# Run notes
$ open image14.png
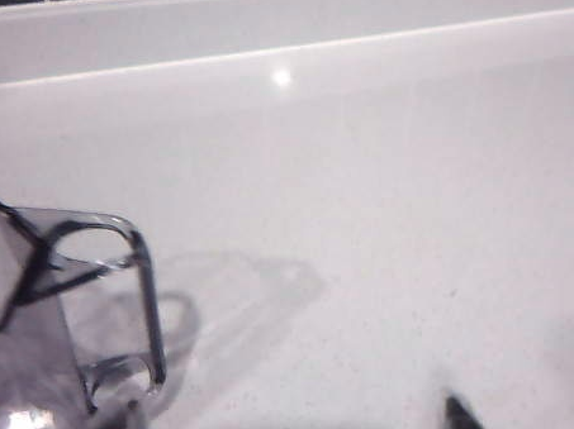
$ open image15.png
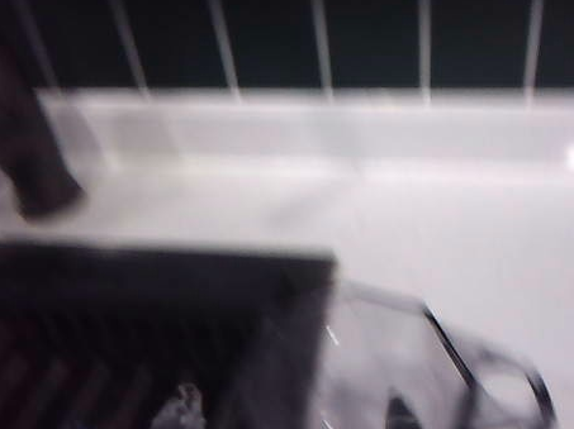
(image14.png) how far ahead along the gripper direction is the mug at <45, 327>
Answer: Roughly 77 mm.
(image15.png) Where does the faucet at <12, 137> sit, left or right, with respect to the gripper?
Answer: For the faucet at <12, 137>, it's left.
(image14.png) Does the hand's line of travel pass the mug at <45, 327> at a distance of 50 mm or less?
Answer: no
